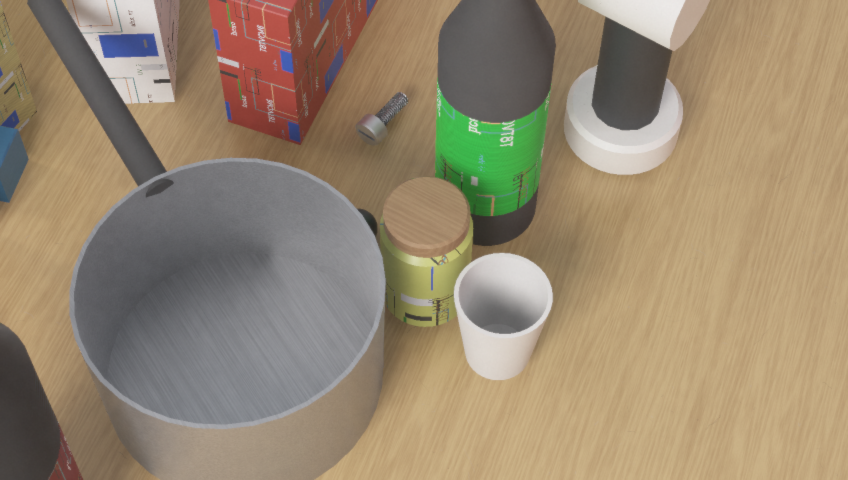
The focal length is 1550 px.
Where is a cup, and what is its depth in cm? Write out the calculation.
Pixel: (501, 308)
Edge pixels: (454, 296), (540, 332)
Span in pixels = sqrt((540 - 454)^2 + (332 - 296)^2) = 93 px
True span ≈ 6.2 cm
Depth = focal length * true span / span in pixels = 1550 * 6.2 / 93 = 103.3 cm
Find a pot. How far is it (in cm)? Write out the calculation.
Pixel: (223, 304)
Edge pixels: (80, 252), (361, 214)
Span in pixels = sqrt((361 - 80)^2 + (252 - 214)^2) = 284 px
True span ≈ 18.2 cm
Depth = focal length * true span / span in pixels = 1550 * 18.2 / 284 = 99.3 cm
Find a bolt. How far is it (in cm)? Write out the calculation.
Pixel: (377, 123)
Edge pixels: (362, 138), (405, 95)
Span in pixels = sqrt((405 - 362)^2 + (138 - 95)^2) = 61 px
True span ≈ 4.9 cm
Depth = focal length * true span / span in pixels = 1550 * 4.9 / 61 = 124.5 cm
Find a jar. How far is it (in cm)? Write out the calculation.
Pixel: (424, 249)
Edge pixels: (380, 251), (471, 251)
Span in pixels = 471 - 380 = 91 px
True span ≈ 6.1 cm
Depth = focal length * true span / span in pixels = 1550 * 6.1 / 91 = 103.9 cm
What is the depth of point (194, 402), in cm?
106.2
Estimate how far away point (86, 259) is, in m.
1.001
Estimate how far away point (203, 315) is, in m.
1.099
